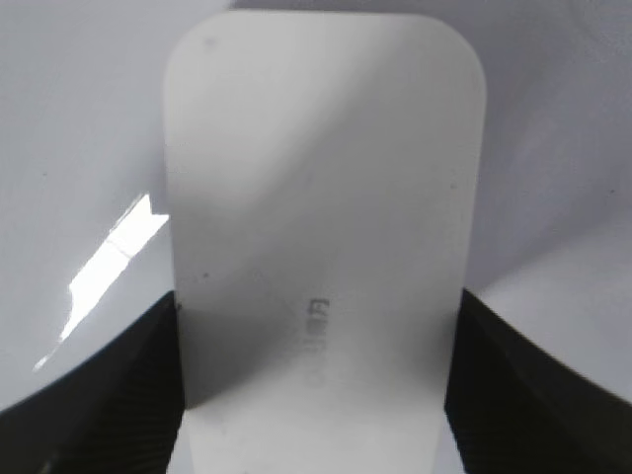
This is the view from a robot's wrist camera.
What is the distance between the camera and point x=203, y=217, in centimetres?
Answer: About 10 centimetres
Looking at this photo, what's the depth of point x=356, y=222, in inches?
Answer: About 4 inches
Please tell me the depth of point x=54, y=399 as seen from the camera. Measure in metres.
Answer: About 0.07 metres
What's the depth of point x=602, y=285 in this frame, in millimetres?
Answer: About 137 millimetres
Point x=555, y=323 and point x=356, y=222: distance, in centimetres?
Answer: About 8 centimetres
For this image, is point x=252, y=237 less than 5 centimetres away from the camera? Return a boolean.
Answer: False
